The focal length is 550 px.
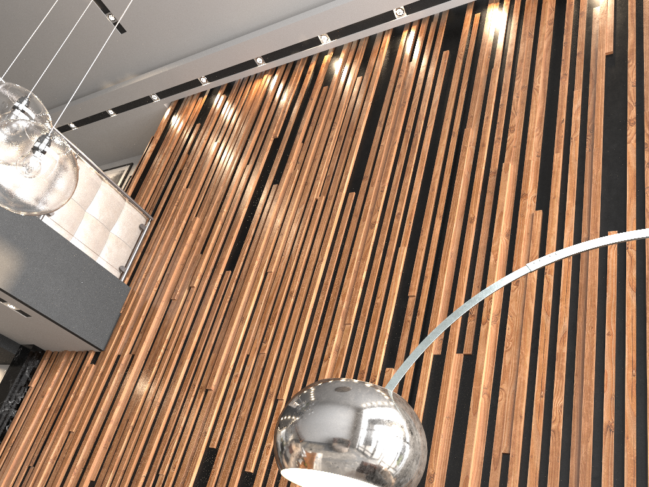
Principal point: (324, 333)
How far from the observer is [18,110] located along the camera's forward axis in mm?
1594

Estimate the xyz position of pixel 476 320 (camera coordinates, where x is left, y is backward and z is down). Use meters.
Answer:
(-0.83, -3.03, -0.07)

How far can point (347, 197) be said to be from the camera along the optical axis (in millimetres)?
4040

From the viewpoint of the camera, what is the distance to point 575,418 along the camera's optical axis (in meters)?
2.52

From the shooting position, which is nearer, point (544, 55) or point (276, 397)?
point (276, 397)

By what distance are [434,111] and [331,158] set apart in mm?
852

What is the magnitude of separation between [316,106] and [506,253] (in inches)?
99.9

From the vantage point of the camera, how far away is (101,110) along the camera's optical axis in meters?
6.56

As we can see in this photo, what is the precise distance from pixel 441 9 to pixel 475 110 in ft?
4.28

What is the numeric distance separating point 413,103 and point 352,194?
0.90 metres

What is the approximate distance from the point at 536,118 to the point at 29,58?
582 cm

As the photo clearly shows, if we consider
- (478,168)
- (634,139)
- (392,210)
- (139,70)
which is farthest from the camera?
(139,70)

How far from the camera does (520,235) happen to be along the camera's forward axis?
3.14 metres

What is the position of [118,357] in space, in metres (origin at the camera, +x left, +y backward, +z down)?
(1.63, -4.39, 0.19)

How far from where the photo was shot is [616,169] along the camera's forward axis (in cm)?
309

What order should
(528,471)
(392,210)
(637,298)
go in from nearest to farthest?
(528,471), (637,298), (392,210)

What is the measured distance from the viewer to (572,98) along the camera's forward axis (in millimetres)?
3492

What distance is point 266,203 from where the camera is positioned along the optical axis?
4.48 m

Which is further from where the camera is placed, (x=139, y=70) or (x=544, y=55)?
(x=139, y=70)

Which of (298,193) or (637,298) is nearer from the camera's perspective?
(637,298)

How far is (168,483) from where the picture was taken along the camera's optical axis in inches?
137

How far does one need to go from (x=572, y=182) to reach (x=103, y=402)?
3499 millimetres

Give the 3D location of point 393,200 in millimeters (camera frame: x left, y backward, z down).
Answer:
(-469, -3783, -912)
